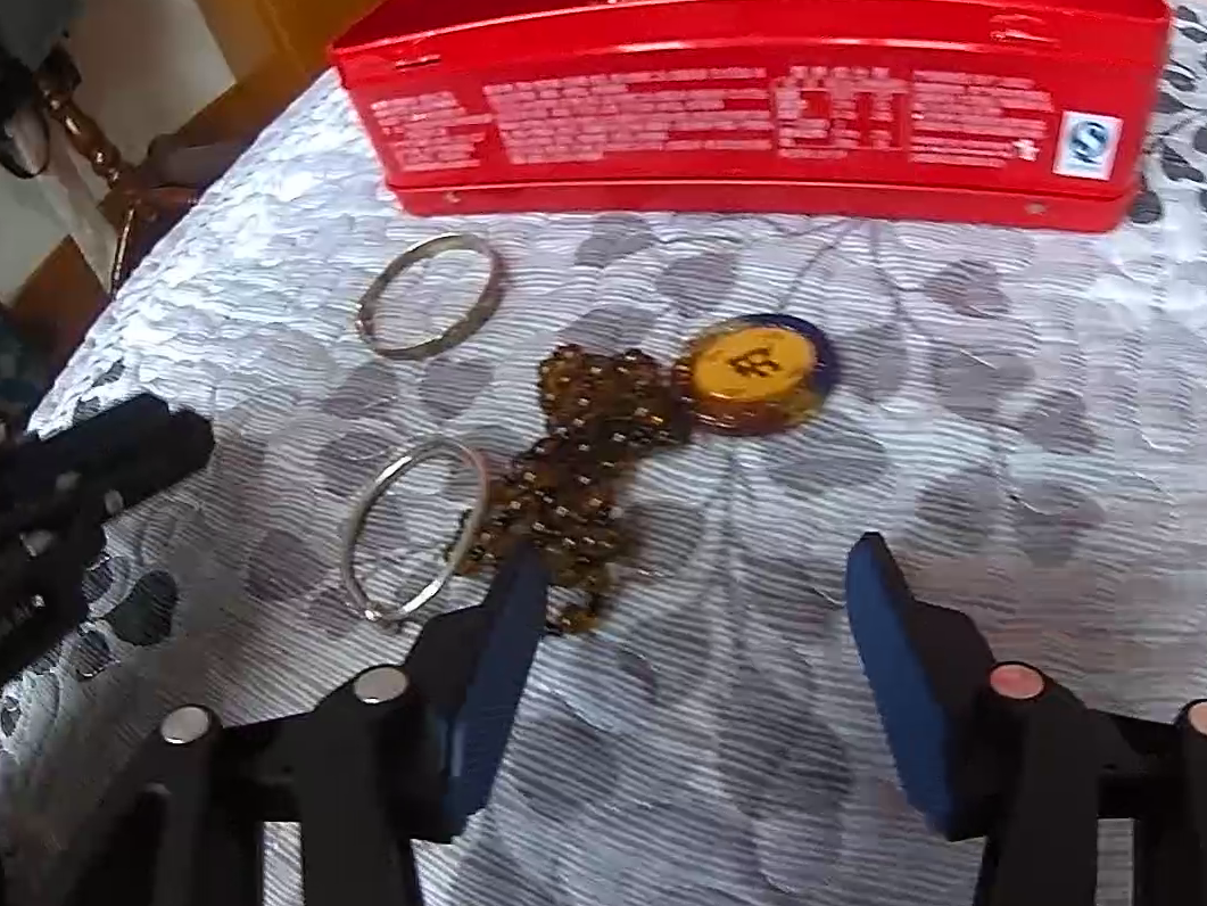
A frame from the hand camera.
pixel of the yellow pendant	(760, 376)
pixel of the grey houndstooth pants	not visible
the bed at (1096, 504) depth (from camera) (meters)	0.129
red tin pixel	(754, 95)
